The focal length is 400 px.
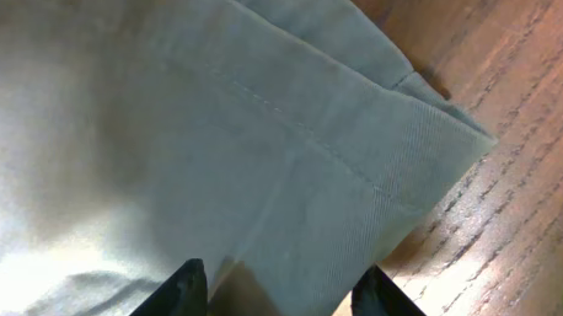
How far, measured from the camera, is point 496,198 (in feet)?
0.33

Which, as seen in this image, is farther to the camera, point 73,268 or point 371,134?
point 73,268

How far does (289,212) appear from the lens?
10.6cm

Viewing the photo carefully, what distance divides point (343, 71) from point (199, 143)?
42mm

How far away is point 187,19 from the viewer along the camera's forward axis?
0.10 meters

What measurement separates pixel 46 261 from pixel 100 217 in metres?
0.03

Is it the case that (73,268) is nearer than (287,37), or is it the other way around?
(287,37)

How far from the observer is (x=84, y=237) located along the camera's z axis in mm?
121

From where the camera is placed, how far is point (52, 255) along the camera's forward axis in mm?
126

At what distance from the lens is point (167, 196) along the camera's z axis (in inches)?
4.41

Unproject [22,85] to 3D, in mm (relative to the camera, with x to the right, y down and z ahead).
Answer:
(-73, -21, 111)

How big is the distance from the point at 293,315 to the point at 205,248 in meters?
0.03

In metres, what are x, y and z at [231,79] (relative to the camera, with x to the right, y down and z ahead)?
(-0.013, -0.020, 0.100)

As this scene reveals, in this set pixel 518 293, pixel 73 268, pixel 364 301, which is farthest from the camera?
pixel 73 268

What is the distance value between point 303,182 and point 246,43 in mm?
38

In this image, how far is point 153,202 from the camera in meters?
0.11

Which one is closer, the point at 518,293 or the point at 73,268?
the point at 518,293

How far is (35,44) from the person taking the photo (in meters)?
0.11

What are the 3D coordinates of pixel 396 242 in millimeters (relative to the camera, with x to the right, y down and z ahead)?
(30, 22, 106)

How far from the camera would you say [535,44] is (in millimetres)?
88

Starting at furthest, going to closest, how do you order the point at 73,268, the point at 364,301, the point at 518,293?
the point at 73,268
the point at 518,293
the point at 364,301

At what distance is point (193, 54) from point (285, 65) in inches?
0.94
